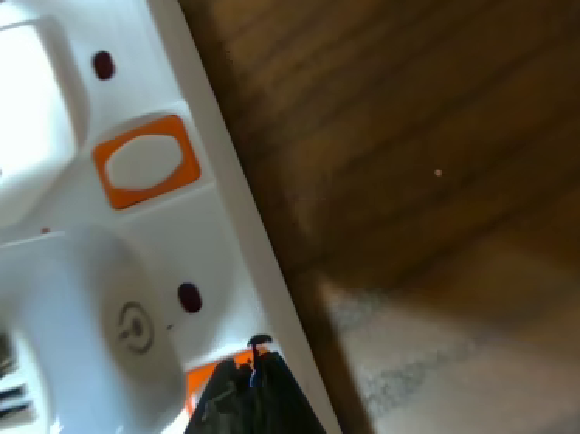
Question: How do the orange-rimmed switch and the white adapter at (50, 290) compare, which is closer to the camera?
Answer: white adapter

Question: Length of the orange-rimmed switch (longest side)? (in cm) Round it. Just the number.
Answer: 2

